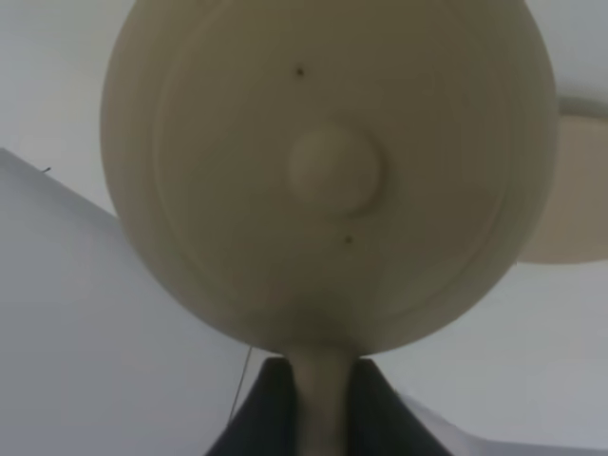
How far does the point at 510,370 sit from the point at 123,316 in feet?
0.930

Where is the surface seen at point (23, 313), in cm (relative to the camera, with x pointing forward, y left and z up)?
(34.2, 16.8, -4.8)

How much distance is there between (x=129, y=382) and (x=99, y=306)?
0.187 ft

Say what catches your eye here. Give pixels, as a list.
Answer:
- little round knob [333, 171]
- teapot [427, 237]

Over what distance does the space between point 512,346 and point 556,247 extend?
0.151 metres

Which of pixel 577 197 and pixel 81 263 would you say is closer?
pixel 577 197

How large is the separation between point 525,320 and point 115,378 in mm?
267

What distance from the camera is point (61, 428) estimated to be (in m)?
0.360

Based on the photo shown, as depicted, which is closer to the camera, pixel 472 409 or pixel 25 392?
pixel 25 392

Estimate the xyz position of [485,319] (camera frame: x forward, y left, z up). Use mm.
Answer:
(381, -116, -58)

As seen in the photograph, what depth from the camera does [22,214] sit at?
13.10 inches

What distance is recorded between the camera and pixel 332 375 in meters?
0.107

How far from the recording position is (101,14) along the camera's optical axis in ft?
0.740

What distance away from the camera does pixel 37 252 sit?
341mm

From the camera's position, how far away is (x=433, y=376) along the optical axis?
0.475 meters

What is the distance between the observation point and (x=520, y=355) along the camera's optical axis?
414 mm

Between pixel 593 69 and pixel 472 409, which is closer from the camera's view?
pixel 593 69

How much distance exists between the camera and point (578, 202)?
24.7cm
